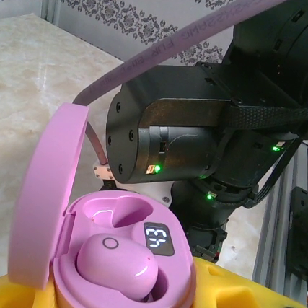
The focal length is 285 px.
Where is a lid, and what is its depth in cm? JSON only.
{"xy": [44, 205], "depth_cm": 5.6}
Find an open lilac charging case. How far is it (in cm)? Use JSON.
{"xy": [181, 284], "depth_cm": 7.2}
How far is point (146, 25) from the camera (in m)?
0.71
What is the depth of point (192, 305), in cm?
6.9
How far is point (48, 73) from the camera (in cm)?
55.7
